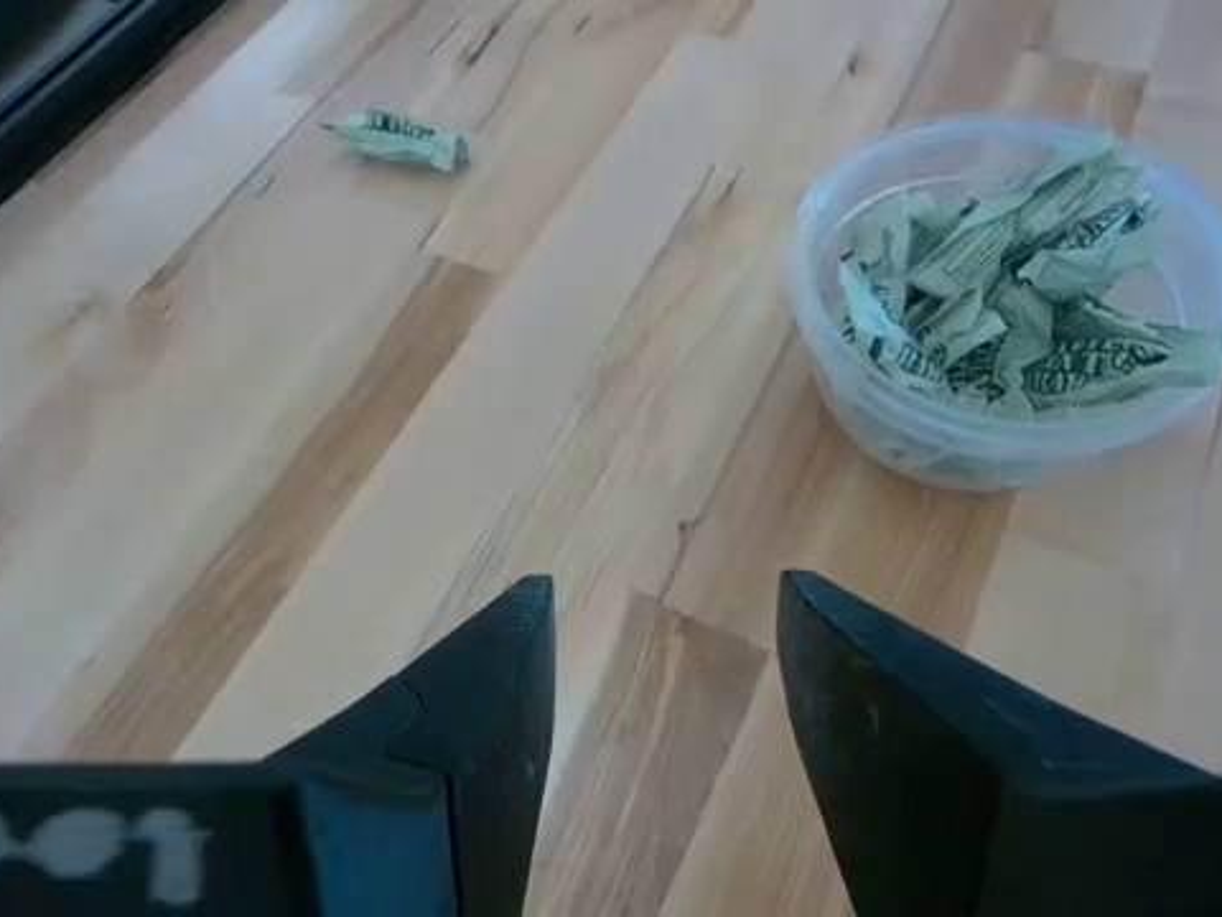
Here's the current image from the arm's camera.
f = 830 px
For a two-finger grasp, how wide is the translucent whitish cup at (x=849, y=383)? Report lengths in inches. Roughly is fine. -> 4
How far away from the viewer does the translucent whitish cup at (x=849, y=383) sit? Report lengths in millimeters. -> 195
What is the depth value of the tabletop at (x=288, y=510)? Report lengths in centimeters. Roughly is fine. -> 25
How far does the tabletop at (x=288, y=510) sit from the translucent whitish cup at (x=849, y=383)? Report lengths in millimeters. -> 169
